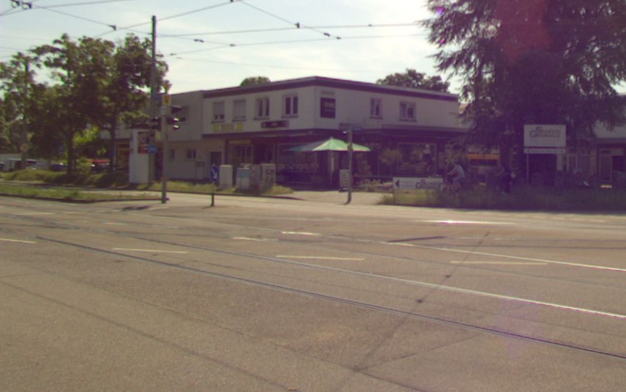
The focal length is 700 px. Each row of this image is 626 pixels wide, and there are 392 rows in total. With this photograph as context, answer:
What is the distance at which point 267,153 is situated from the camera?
54592 mm

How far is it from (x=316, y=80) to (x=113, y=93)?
1611cm

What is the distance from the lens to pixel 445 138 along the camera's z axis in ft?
151

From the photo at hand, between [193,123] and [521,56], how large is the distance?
29.7 metres

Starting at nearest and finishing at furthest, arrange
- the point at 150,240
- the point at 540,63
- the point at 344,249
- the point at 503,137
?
the point at 344,249 → the point at 150,240 → the point at 540,63 → the point at 503,137

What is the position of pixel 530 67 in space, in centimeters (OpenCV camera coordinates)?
(1171, -670, 3633)

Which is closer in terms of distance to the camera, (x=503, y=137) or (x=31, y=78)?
(x=503, y=137)

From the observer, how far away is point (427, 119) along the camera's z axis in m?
51.6

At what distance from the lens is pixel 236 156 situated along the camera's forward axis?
2293 inches

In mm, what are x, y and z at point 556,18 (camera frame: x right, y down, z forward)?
(12715, -9025, 34880)

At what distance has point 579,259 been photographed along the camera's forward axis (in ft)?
37.2

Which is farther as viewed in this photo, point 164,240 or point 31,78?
point 31,78

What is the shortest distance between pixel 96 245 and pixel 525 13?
88.1 feet

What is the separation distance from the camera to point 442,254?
12301 millimetres

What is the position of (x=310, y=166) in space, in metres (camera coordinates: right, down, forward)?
(-0.05, -2.22, 53.83)

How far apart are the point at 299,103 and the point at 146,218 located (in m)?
25.2

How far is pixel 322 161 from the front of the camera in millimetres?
48212

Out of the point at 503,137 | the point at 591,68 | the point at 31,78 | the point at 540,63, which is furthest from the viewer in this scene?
the point at 31,78

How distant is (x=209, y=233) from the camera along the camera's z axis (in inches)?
672

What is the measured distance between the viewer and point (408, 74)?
223ft

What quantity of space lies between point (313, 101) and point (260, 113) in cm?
698

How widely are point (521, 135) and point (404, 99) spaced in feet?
38.0

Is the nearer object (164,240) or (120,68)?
(164,240)
